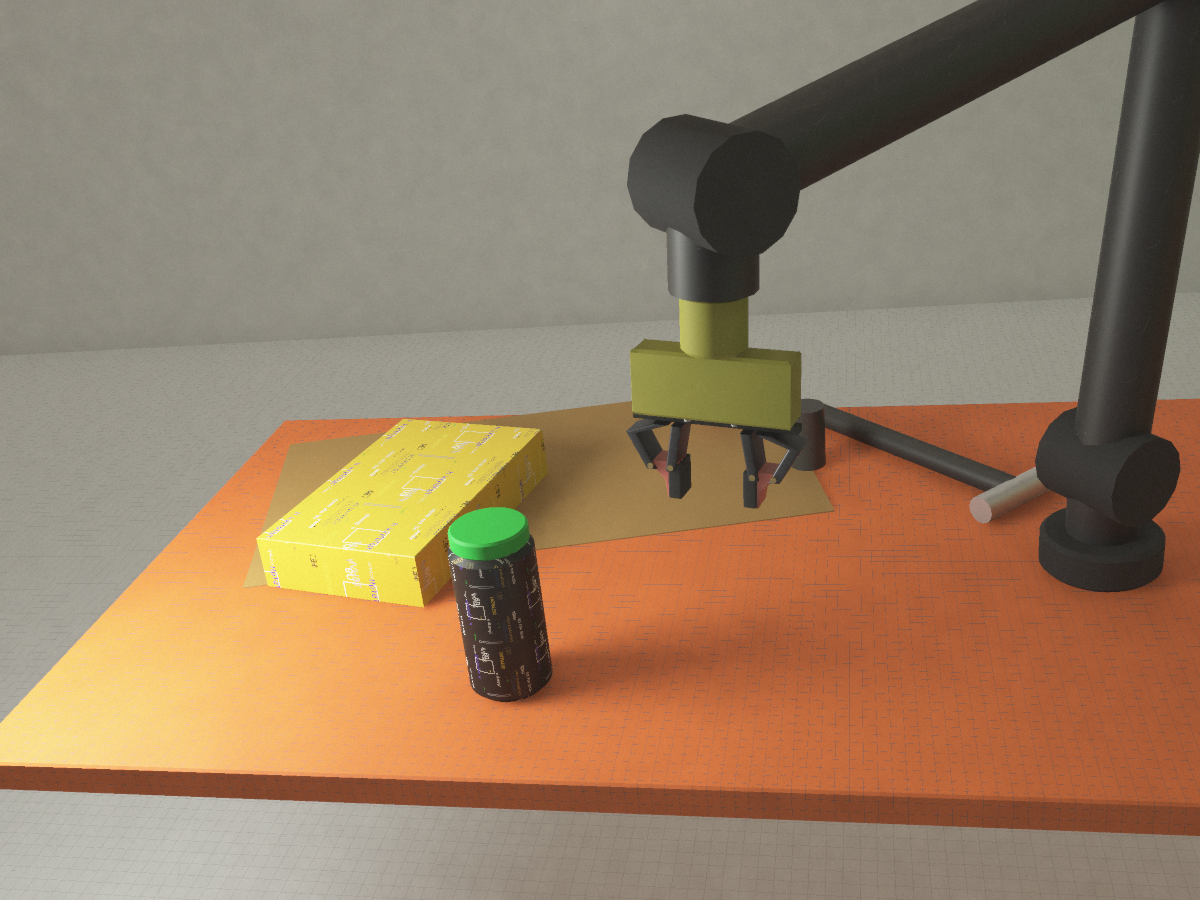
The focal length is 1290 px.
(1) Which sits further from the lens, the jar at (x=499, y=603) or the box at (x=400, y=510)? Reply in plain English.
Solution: Depth comparison of the box at (x=400, y=510) and the jar at (x=499, y=603): the farther is the box.
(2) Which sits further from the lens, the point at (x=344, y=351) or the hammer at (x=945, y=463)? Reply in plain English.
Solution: Depth comparison of the hammer at (x=945, y=463) and the point at (x=344, y=351): the farther is the point at (x=344, y=351).
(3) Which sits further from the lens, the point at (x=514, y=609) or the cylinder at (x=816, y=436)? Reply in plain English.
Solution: Depth comparison of the cylinder at (x=816, y=436) and the point at (x=514, y=609): the farther is the cylinder at (x=816, y=436).
